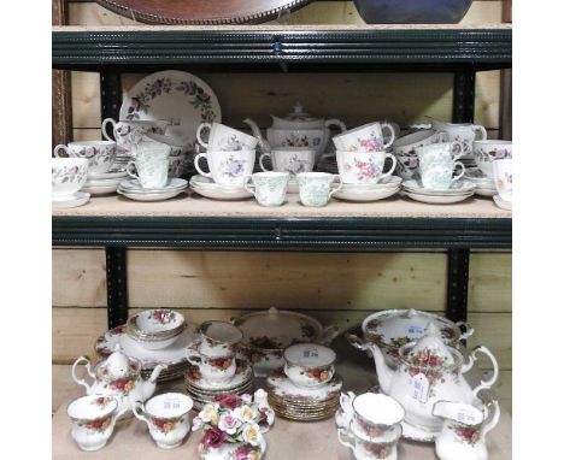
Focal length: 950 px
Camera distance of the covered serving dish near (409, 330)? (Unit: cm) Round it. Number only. 205
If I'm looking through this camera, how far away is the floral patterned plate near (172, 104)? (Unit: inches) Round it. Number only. 83
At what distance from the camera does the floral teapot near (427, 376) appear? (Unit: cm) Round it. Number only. 181
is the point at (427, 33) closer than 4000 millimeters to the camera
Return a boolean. true
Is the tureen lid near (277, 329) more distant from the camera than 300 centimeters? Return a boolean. false
